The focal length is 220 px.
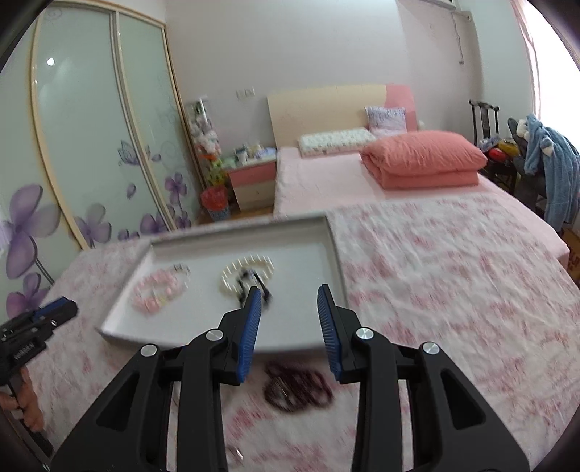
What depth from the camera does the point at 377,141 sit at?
3.854 feet

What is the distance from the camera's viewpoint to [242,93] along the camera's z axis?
183.0 centimetres

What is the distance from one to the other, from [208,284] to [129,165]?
1.438 meters

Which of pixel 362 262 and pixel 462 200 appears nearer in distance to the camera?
pixel 362 262

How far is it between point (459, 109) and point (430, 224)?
2763 millimetres

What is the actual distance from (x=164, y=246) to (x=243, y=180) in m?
1.704

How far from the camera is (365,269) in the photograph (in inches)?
10.55

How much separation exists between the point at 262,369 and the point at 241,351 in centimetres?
14.4

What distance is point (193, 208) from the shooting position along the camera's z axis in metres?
2.048

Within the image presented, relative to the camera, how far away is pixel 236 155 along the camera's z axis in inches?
80.71

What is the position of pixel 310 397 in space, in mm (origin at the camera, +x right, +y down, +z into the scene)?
(17, 136, 152)

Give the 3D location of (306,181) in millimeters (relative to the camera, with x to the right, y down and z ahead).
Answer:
(104, -328, 1335)

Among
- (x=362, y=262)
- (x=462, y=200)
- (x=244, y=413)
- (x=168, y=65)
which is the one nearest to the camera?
(x=244, y=413)

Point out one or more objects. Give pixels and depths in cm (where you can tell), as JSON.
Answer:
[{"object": "grey tray", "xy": [312, 349], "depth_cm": 16.6}, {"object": "dark red bracelet", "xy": [297, 390]}]

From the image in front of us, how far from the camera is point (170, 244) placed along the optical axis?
0.365 metres

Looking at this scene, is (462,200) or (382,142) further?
(382,142)

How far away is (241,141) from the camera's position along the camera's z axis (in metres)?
2.108

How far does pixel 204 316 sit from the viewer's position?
9.75 inches
